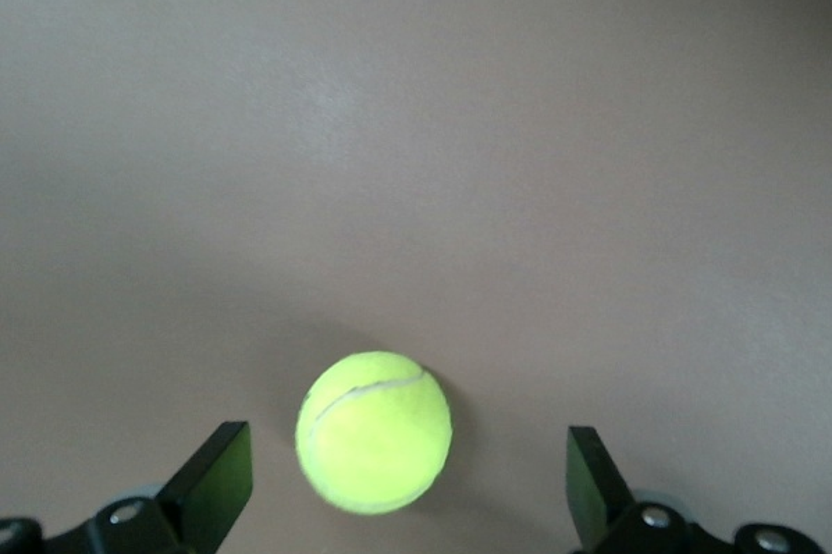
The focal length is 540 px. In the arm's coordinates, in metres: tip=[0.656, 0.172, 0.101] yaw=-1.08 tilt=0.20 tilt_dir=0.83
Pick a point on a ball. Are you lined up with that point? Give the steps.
Ball: at (373, 432)
Where the gripper would land: (434, 389)
Offset right in the picture ≈ -0.022 m
Offset up in the picture ≈ -0.011 m
Picture right, in the arm's axes = (cos(yaw), sin(yaw)) = (cos(-1.08), sin(-1.08)) = (0.471, -0.882)
Picture up, in the arm's axes = (-sin(yaw), cos(yaw)) = (0.882, 0.471)
Move = offset right × picture right + offset up × picture up = -0.022 × (0.471, -0.882) + (-0.011) × (0.882, 0.471) = (-0.020, 0.014) m
New position = tip + move = (0.656, 0.172) + (-0.020, 0.014) = (0.636, 0.186) m
Length of the move = √((-0.020)² + 0.014²) = 0.024 m
Lined up (within 0.02 m)? 0.024 ≥ 0.02, so no
